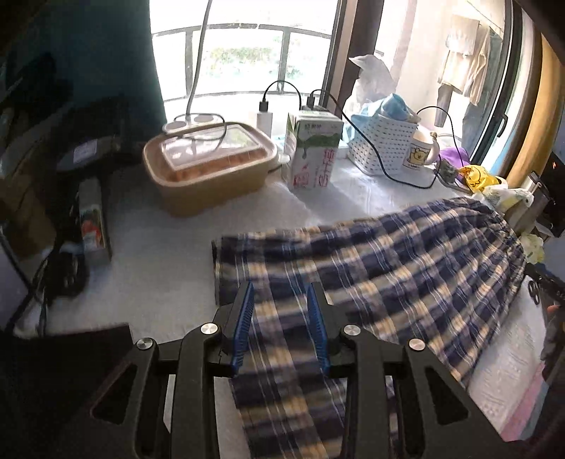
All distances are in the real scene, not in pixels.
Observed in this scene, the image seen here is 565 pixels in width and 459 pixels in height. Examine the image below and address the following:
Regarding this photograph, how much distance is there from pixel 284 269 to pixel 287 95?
6.085 feet

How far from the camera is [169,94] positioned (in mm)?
1299

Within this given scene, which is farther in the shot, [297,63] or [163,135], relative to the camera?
[297,63]

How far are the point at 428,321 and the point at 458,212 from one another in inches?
7.41

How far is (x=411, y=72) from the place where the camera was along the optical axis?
4.441 feet

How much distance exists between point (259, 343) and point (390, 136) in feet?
1.133

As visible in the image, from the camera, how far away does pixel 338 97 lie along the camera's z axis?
0.365 m

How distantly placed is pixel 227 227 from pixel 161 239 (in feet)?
0.256

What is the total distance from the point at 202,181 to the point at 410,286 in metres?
0.234

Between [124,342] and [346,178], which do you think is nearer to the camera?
[124,342]

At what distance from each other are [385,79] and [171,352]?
0.476 m

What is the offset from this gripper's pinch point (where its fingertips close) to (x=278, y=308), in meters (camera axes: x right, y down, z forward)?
(-0.002, 0.027, 0.041)

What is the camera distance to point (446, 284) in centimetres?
18.7

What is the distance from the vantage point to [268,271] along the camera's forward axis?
0.191m

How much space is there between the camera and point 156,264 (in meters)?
0.194

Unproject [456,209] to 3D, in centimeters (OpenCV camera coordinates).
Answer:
(26.5, -3.7, 24.5)

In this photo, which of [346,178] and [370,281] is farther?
[346,178]

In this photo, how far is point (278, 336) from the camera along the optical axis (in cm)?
15.3

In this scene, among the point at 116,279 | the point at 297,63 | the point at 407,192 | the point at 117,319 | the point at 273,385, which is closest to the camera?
the point at 273,385

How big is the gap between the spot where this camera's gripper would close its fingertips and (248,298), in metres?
0.033

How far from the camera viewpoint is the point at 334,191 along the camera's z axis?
1.023 feet

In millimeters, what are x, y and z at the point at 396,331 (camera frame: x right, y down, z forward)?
(101, 85, 155)

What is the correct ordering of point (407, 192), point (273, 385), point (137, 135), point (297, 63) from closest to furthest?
point (273, 385) → point (137, 135) → point (407, 192) → point (297, 63)

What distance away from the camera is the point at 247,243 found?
204mm

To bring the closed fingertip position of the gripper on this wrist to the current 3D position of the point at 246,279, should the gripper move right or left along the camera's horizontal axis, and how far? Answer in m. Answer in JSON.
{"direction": "left", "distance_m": 0.029}

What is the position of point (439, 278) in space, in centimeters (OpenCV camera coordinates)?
(17.8, 4.9, 19.1)

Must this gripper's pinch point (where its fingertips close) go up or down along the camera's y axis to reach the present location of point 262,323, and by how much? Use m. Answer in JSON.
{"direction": "down", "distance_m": 0.036}
